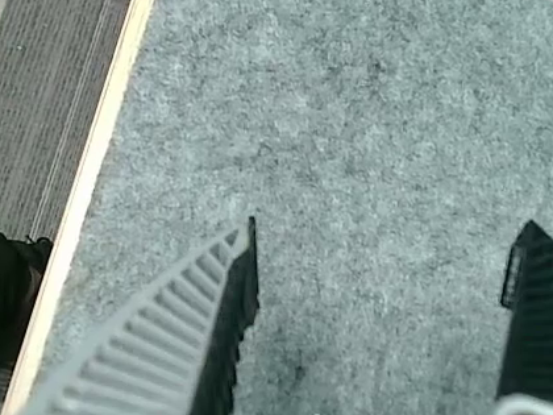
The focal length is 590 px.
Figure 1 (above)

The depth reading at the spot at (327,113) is 21 cm.
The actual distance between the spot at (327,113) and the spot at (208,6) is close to 6 cm.
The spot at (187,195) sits 20 cm from the camera.
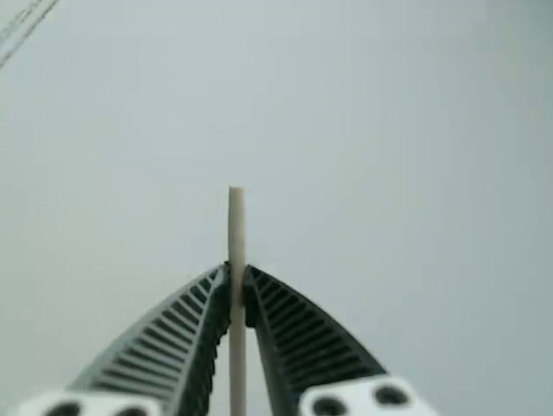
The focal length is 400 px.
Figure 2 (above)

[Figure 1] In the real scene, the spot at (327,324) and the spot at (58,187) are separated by 84 cm, point to point.
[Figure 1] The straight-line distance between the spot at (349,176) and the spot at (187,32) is 8 cm.
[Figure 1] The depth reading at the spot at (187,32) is 21 cm.
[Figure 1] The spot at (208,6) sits 21 cm from the camera.
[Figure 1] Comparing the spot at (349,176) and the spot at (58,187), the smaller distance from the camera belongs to the spot at (349,176).
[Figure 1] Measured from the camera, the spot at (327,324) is 20 cm away.
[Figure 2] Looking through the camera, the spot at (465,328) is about 46 cm away.
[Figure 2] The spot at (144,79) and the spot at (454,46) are 43 cm apart.
